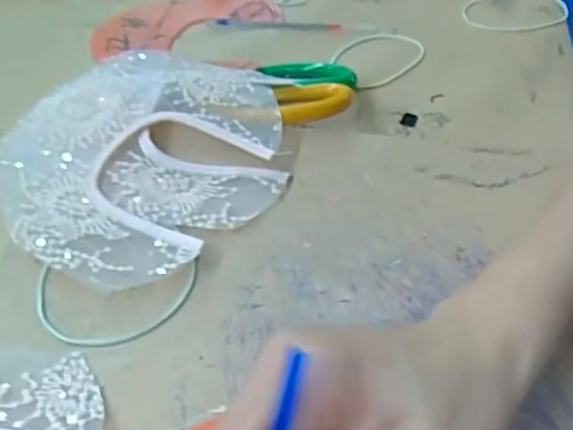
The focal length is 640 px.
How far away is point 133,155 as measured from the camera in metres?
0.345

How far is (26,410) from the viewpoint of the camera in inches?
9.98

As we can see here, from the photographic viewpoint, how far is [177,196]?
330 mm

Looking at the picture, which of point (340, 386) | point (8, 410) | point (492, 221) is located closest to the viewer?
point (340, 386)

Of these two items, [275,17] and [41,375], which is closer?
[41,375]

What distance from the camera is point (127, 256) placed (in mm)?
297

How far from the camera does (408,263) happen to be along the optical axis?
30.3 cm

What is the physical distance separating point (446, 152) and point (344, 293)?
0.384 ft

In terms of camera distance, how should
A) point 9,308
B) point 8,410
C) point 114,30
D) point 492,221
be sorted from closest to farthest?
point 8,410 < point 9,308 < point 492,221 < point 114,30

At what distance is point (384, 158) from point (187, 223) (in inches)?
4.59

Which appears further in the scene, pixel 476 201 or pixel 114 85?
pixel 114 85

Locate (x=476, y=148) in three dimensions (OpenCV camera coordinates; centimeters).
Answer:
(10.8, -3.8, 35.8)

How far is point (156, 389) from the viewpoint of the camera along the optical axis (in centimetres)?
26.3

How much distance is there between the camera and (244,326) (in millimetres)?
282

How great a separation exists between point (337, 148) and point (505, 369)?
17.9 cm

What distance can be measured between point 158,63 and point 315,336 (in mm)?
241

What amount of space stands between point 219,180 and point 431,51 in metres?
0.214

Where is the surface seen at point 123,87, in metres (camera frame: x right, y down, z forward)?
(-0.096, -0.075, 0.376)

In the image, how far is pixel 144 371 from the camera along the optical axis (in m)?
0.269

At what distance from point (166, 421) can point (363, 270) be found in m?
0.111

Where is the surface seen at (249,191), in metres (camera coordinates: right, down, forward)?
(-0.019, -0.012, 0.333)

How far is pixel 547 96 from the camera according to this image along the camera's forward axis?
427 millimetres

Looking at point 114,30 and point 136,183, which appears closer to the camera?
point 136,183
